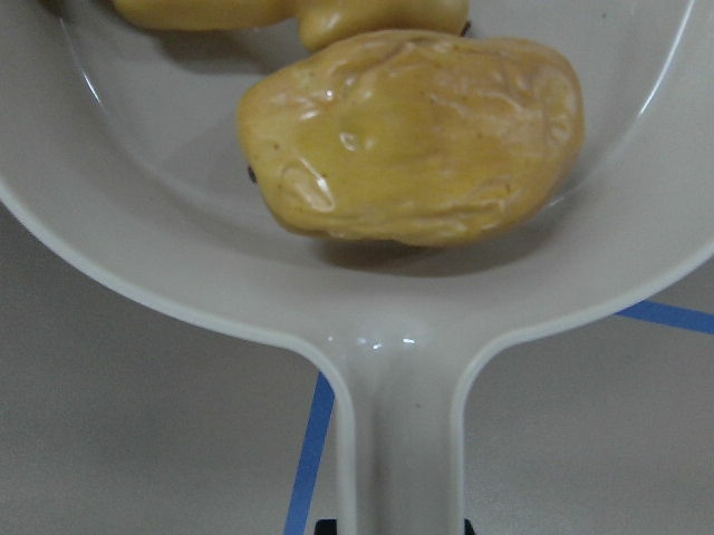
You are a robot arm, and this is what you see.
Given the spot at (244, 394) and the spot at (296, 85), return the one farther from the camera.
=> The spot at (244, 394) lies farther out.
So how far away from us is the spot at (203, 297) in this picture? No need to be exact.
=> It's roughly 131mm from the lens.
What's the distance to the spot at (459, 203) from the camera position? No need to be exact.
=> Approximately 126mm.
Is the camera more than 200mm away from the spot at (319, 353)? (yes/no)
=> no
Report the point-to-point distance between the spot at (244, 394) and the spot at (204, 300). No need to be exact.
=> I'd say 118mm.
